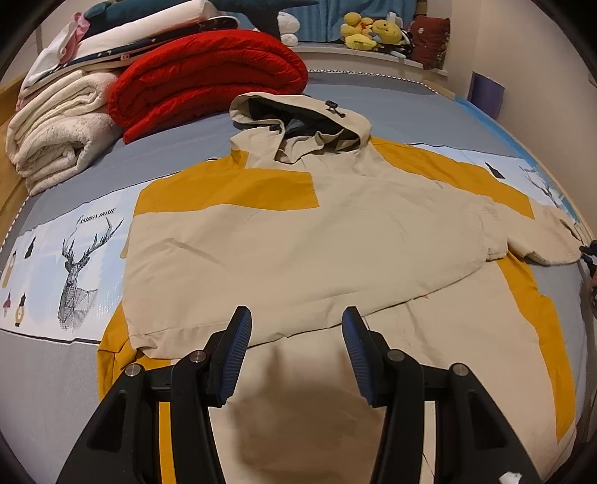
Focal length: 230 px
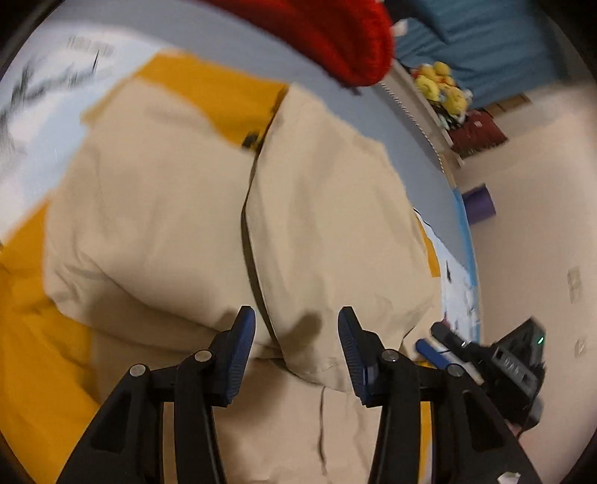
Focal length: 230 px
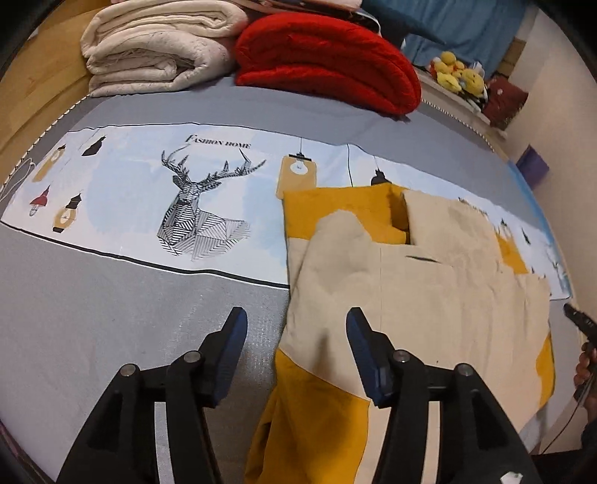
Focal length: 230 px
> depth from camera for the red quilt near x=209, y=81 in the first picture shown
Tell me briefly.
Estimated at 44.8 centimeters.
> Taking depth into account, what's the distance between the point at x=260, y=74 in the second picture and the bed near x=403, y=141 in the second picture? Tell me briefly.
Best guess: 57.7 centimeters.
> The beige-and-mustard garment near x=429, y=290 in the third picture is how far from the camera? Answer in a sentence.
It's 24.0 centimeters away.
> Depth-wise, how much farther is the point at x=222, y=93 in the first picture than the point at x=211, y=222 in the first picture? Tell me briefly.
Around 22.6 centimeters, I think.
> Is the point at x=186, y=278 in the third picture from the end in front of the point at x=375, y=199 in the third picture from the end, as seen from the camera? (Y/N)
Y.
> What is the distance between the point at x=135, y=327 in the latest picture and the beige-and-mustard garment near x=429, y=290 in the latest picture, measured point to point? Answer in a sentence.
The distance is about 33.7 centimeters.
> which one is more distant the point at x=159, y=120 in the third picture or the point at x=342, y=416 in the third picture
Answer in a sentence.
The point at x=159, y=120 in the third picture is more distant.
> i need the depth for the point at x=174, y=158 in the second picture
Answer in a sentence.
I'd estimate 14.6 centimeters.
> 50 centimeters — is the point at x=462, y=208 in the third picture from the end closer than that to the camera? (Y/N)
Y.
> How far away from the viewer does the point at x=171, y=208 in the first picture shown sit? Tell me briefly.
27.0 centimeters from the camera.
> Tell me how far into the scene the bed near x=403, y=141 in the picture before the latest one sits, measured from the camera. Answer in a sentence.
That's 66.7 centimeters.
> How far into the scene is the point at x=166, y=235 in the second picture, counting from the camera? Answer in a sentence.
It's roughly 13.9 centimeters from the lens.
